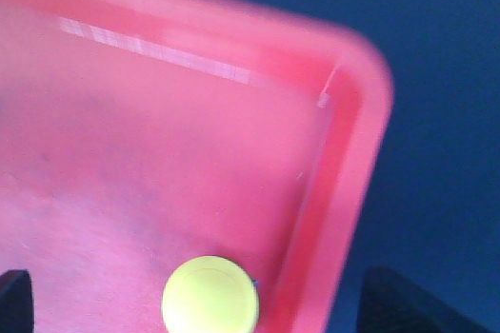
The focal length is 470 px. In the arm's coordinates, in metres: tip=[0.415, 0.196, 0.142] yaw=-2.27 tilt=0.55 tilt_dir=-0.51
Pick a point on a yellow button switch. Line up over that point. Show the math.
Yellow button switch: at (210, 300)
Going straight down, the gripper lands at: (213, 290)
Error right in the picture ≈ -0.001 m
Error up in the picture ≈ -0.003 m
Picture right, in the arm's axes = (cos(yaw), sin(yaw)) = (cos(-2.27), sin(-2.27)) = (-0.644, -0.765)
Picture up, in the arm's axes = (-sin(yaw), cos(yaw)) = (0.765, -0.644)
Move = error right × picture right + error up × picture up = -0.001 × (-0.644, -0.765) + (-0.003) × (0.765, -0.644) = (-0.002, 0.003) m
Target = tip + move = (0.415, 0.196) + (-0.002, 0.003) = (0.413, 0.199) m
Length of the move = √((-0.002)² + 0.003²) = 0.004 m
Lined up before the move (within 0.02 m)? 0.004 < 0.02, so yes
